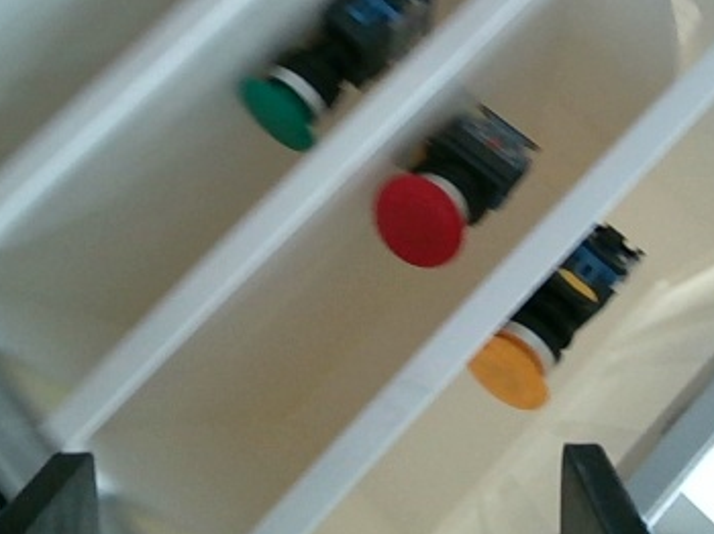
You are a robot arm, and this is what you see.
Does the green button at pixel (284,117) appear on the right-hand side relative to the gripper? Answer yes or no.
no
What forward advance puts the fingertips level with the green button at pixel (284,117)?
about 16.0 cm
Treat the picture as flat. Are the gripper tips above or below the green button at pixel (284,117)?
below
